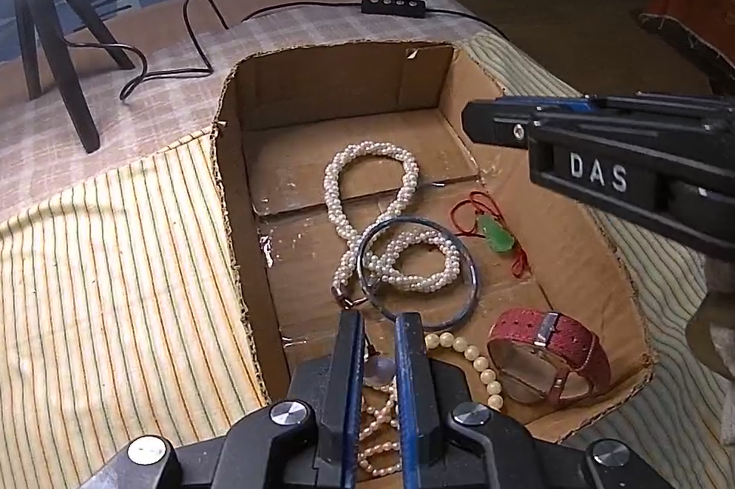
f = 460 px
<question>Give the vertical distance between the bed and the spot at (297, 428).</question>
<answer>14 cm</answer>
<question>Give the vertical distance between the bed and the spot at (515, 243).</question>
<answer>0 cm</answer>
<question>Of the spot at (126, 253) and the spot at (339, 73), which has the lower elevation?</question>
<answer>the spot at (126, 253)</answer>
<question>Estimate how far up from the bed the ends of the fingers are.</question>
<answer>11 cm</answer>
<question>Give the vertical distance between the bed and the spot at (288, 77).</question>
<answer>5 cm</answer>
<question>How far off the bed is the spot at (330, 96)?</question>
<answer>3 cm</answer>
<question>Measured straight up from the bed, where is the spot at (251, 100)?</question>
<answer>3 cm</answer>
